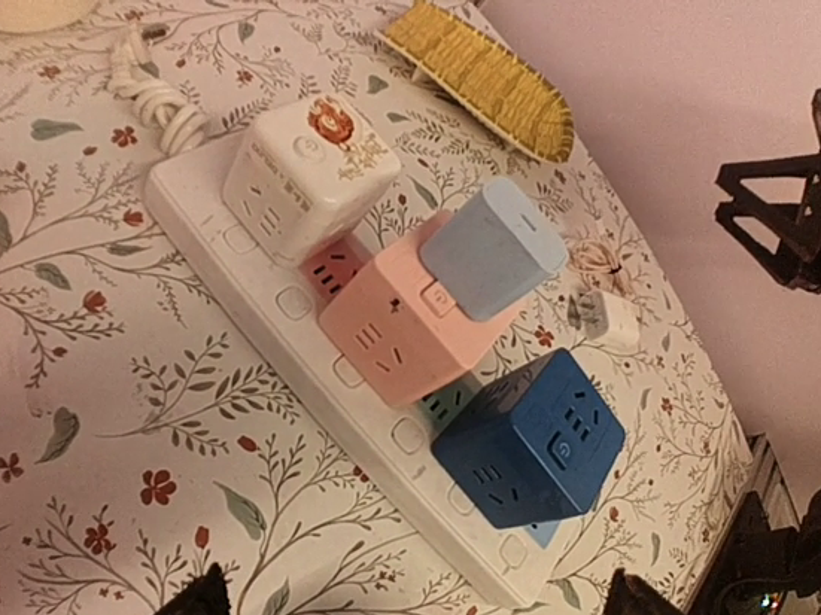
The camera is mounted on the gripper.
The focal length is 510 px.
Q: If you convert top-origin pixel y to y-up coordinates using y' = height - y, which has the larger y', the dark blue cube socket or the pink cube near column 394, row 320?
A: the pink cube
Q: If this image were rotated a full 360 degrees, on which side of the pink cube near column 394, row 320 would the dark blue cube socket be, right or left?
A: right
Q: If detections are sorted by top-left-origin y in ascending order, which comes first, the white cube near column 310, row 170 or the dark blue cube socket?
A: the white cube
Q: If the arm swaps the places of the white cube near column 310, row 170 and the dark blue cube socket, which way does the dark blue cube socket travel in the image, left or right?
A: left
